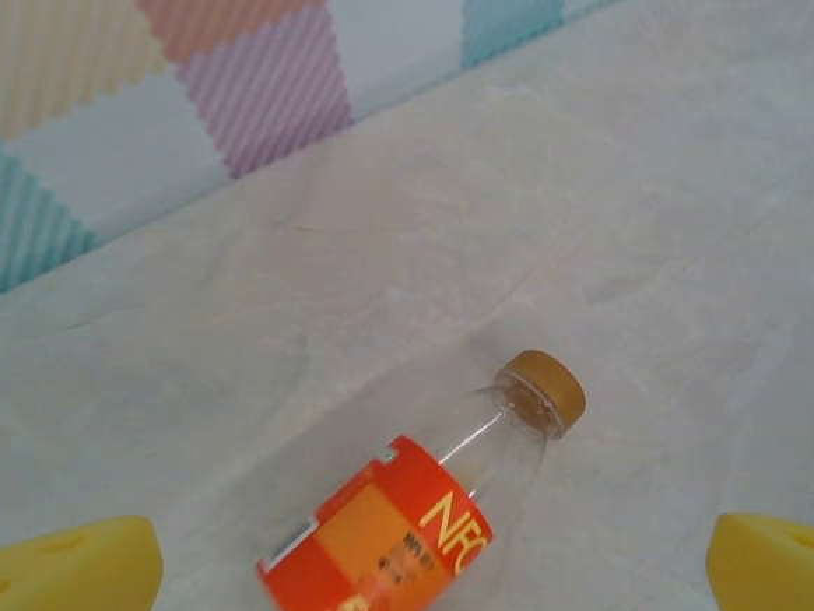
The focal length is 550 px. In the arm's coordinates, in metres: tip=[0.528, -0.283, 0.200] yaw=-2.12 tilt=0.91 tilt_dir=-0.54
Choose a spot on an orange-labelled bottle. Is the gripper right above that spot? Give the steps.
Orange-labelled bottle: pixel (395, 545)
Spot straight below the gripper: (437, 577)
Error right in the picture ≈ -0.014 m
Error up in the picture ≈ 0.010 m
Picture right, in the arm's axes = (cos(yaw), sin(yaw)) = (cos(-2.12), sin(-2.12)) = (-0.522, -0.853)
Picture up, in the arm's axes = (-sin(yaw), cos(yaw)) = (0.853, -0.522)
Move = error right × picture right + error up × picture up = -0.014 × (-0.522, -0.853) + 0.010 × (0.853, -0.522) = (0.016, 0.007) m
Goal = tip + move = (0.528, -0.283) + (0.016, 0.007) = (0.544, -0.276) m
Length of the move = √(0.016² + 0.007²) = 0.017 m
Lined up (within 0.02 m)? 0.017 < 0.02, so yes
